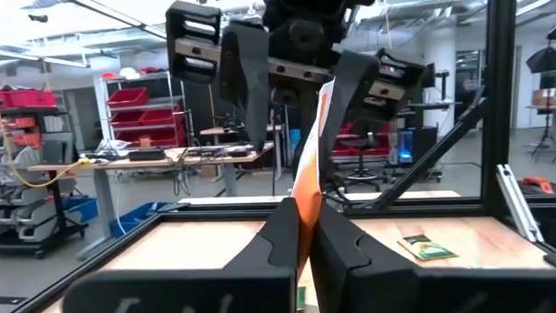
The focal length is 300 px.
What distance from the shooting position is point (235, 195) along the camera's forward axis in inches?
91.50

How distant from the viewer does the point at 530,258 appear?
1.421ft

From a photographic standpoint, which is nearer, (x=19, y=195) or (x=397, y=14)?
(x=19, y=195)

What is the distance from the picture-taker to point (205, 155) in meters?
2.044

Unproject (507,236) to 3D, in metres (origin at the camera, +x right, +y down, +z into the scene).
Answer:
(0.396, 0.138, 0.504)

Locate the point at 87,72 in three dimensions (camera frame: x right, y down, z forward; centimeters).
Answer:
(-319.4, -141.1, 491.1)

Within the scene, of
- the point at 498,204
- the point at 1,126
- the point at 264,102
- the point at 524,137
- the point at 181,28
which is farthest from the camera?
the point at 524,137

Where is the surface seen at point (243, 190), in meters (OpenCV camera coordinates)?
(-0.401, 0.396, 3.407)

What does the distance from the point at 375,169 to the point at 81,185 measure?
3.558 metres

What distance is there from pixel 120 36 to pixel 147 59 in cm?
50.9

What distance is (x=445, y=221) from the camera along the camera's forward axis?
585 mm

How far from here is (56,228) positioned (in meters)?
2.500

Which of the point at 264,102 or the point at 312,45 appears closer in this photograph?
the point at 264,102

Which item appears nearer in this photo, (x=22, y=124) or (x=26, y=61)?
(x=22, y=124)

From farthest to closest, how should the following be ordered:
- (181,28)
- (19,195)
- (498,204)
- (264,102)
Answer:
(19,195), (498,204), (181,28), (264,102)

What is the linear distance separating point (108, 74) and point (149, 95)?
2.781ft

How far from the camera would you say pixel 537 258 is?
43.2 cm

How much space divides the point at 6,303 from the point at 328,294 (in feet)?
8.500

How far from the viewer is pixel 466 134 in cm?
61.2

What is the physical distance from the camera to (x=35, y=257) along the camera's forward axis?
2.371 meters

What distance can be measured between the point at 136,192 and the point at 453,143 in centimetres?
375.4

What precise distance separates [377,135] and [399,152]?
1.142 ft

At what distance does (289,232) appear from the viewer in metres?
0.076
